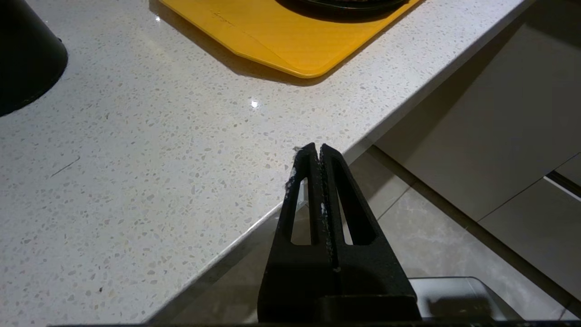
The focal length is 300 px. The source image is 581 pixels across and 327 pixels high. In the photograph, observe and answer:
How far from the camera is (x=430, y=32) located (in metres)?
0.332

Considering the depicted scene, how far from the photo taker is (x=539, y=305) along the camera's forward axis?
89.3 cm

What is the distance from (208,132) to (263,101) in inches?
2.35

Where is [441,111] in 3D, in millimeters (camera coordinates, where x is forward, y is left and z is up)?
(815, -422, 151)

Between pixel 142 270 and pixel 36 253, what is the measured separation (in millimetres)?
80

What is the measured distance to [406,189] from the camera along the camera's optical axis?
1.146 metres

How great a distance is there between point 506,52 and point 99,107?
0.730 metres

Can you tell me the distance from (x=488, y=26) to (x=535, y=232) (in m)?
0.738

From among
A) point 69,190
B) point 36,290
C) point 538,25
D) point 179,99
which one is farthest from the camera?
point 538,25

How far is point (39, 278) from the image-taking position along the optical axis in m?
0.197

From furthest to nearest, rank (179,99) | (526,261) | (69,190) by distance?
(526,261) > (179,99) > (69,190)

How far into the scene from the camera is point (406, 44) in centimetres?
32.2

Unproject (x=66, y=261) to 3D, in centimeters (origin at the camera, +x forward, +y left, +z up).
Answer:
(20.3, 15.6, -6.7)

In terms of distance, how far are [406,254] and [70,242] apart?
101.7 centimetres

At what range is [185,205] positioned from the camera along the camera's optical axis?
224mm

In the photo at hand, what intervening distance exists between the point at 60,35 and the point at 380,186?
41.68 inches

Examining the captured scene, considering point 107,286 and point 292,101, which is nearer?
point 107,286

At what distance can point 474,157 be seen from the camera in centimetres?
81.9

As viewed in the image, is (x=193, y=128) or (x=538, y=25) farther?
(x=538, y=25)

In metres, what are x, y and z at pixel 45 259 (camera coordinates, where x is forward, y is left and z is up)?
(0.204, 0.172, -0.066)

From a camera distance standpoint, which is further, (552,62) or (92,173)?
(552,62)

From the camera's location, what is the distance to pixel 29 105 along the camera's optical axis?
11.03 inches

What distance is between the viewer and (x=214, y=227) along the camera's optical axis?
0.215 m
